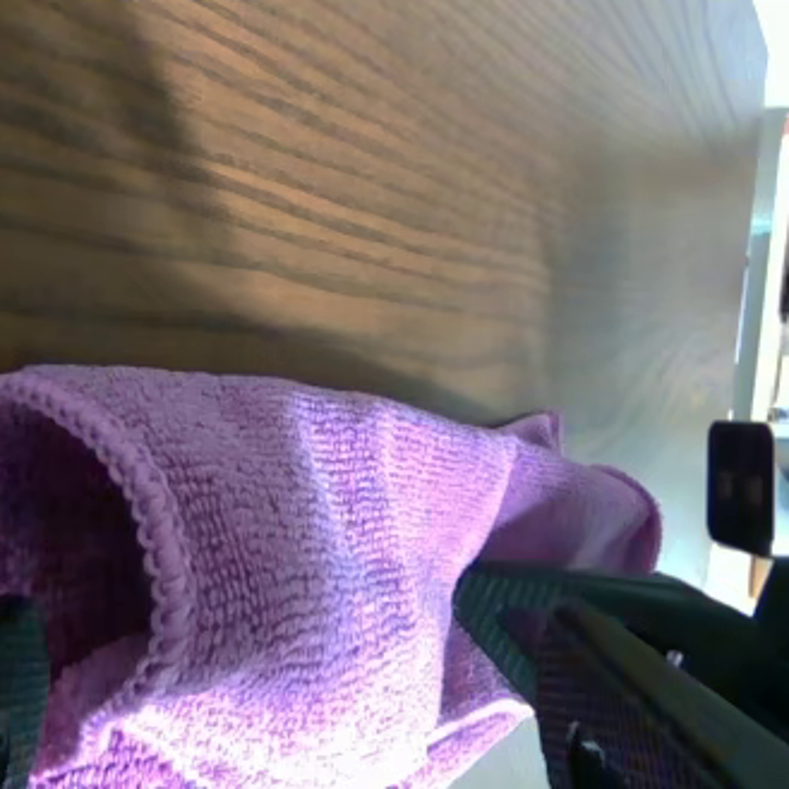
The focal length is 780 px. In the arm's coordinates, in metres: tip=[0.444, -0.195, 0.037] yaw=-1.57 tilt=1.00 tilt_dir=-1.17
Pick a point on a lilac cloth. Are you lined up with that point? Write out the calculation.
Lilac cloth: at (238, 524)
Where the gripper would land if lowered straight down: (221, 615)
Offset right in the image ~ 0.007 m
Offset up in the image ~ 0.010 m
Image right, in the arm's axes = (cos(yaw), sin(yaw)) = (cos(-1.57), sin(-1.57)) = (0.001, -1.000)
Image up, in the arm's axes = (-sin(yaw), cos(yaw)) = (1.000, 0.001)
Move = offset right * image right + offset up * image up = 0.007 * (0.001, -1.000) + 0.010 * (1.000, 0.001) = (0.010, -0.007) m
New position = tip + move = (0.444, -0.195) + (0.010, -0.007) = (0.454, -0.202) m
Length of the move = sqrt(0.010**2 + (-0.007)**2) = 0.012 m
Lined up (within 0.02 m)? 0.012 < 0.02, so yes
